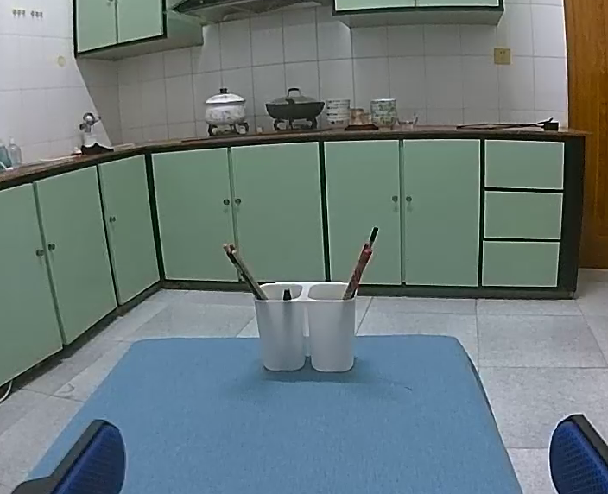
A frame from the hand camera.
<question>Where along the depth axis is the surface at (x=405, y=442), counting from the camera?</question>
<answer>About 0.62 meters.</answer>
<question>i need the depth for the surface at (x=129, y=313)</question>
<answer>About 2.57 meters.</answer>
<question>Tell me the depth offset from the surface at (x=452, y=169) to the surface at (x=51, y=143).</question>
<answer>About 0.37 meters.</answer>
<question>Between the surface at (x=416, y=228) and the surface at (x=129, y=313), what's the distance?</question>
<answer>About 1.47 meters.</answer>
<question>Depth reading at the surface at (x=416, y=228)?</question>
<answer>About 2.45 meters.</answer>
<question>What distance separates the surface at (x=312, y=111) from the camera?</question>
<answer>About 2.70 meters.</answer>
<question>Please tell me the depth of the surface at (x=304, y=275) as seen from the camera.</question>
<answer>About 2.67 meters.</answer>
